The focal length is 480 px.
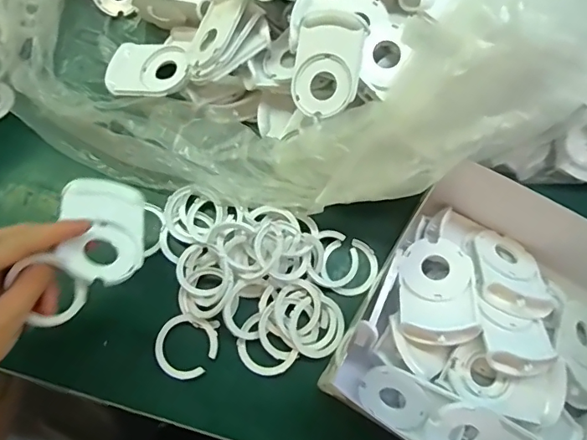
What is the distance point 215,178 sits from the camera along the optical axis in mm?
438

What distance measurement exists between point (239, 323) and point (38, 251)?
0.167 m

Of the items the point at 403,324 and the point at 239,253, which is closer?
the point at 403,324

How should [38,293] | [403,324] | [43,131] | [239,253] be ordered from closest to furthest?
[38,293], [403,324], [239,253], [43,131]

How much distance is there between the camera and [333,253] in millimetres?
433

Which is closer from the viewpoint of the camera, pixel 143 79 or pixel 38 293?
pixel 38 293

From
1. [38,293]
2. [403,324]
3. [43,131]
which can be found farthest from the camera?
[43,131]

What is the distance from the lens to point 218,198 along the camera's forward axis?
43.4 centimetres

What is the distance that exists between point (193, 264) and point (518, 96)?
29.6 centimetres

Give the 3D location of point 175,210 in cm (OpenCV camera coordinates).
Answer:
(-10.7, -0.9, 43.7)

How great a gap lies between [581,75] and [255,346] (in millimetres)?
330

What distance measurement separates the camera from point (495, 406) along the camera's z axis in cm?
36.0

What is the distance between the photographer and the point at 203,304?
40.2cm

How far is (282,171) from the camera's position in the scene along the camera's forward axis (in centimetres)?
42.8

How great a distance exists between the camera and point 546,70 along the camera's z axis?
0.372 metres

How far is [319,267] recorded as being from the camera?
1.387 feet

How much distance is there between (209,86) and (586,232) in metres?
0.351

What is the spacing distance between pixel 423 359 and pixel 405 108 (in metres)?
0.193

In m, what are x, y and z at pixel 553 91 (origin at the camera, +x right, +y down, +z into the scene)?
(0.201, -0.099, 0.372)

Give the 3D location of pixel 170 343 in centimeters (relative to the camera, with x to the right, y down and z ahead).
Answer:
(-10.2, 10.2, 39.8)

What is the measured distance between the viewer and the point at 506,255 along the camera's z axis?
0.418 m

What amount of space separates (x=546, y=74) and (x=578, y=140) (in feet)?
0.367

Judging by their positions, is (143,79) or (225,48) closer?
(225,48)
